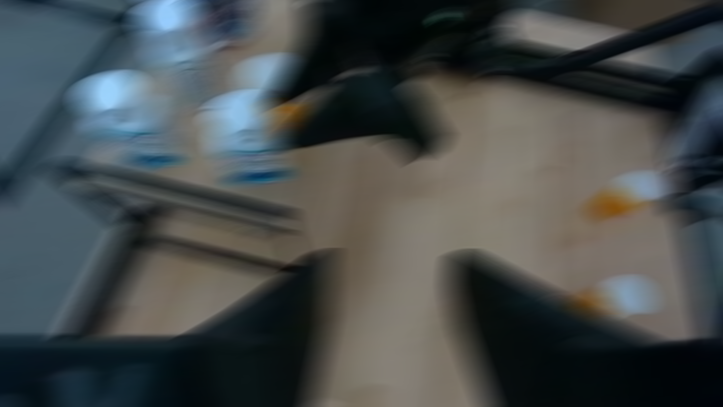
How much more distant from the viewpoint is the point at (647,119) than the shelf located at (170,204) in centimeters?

29.3cm

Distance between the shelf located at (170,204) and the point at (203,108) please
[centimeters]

10.5cm

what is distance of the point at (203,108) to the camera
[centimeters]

36.4cm

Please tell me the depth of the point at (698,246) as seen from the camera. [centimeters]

51.7cm

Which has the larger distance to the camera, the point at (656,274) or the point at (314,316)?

the point at (656,274)

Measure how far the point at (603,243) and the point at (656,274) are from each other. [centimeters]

7.8cm

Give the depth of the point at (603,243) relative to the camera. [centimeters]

50.9cm

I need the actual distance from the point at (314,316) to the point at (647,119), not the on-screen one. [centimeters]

74.8cm

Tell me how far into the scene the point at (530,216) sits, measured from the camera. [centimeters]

51.8cm

